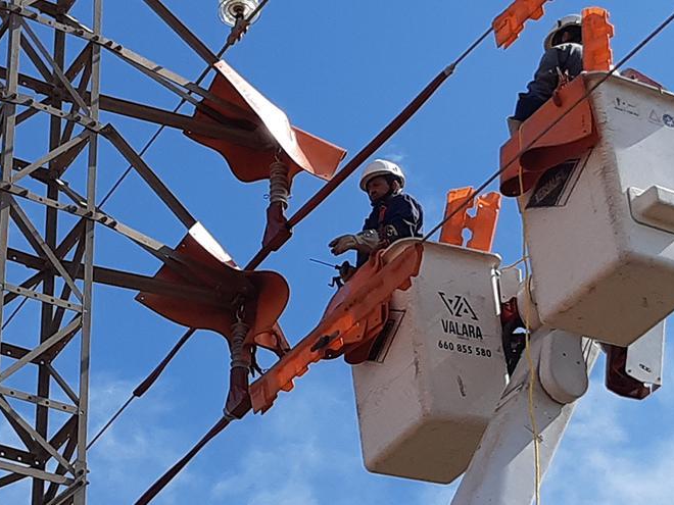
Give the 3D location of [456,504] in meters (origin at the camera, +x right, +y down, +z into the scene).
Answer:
(0.68, 1.42, 11.55)

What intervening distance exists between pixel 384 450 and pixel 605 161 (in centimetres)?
248

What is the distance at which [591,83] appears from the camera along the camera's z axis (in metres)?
11.2

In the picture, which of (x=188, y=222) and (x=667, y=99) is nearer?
(x=667, y=99)

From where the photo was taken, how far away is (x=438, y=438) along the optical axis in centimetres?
1214

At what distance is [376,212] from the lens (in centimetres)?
1344

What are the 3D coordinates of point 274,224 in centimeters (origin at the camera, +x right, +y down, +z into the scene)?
(-42, -19, 1385)

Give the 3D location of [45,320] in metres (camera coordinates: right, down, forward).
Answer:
(-1.86, 0.44, 13.02)

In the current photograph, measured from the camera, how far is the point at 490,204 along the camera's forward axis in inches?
526

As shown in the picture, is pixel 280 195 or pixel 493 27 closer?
pixel 493 27

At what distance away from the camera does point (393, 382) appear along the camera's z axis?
12.4 meters

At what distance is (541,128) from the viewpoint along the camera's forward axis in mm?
11429

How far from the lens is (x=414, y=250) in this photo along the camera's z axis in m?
12.1

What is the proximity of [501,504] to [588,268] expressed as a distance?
1.47 m

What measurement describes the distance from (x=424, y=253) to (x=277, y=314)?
1.58m

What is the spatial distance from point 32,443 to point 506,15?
3.82 m

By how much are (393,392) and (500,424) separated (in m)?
0.90

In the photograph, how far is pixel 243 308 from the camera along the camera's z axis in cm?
1409

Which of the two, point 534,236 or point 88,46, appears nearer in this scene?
point 534,236

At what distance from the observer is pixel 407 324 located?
12.4 metres

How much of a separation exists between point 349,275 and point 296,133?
1.58 metres
